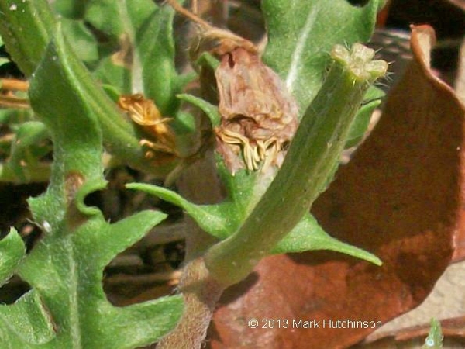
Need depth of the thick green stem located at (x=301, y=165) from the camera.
about 5.5in
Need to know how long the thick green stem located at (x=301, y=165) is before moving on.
about 1.2in
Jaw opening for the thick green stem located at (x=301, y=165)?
about 0.2in
